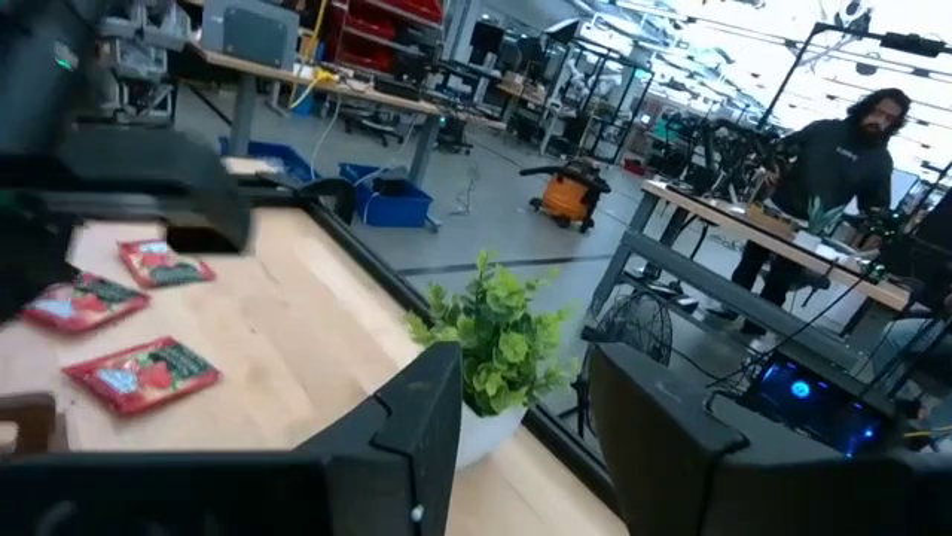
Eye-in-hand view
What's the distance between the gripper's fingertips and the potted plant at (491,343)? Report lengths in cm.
20.3 cm
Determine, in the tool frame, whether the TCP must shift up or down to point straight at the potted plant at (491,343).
down
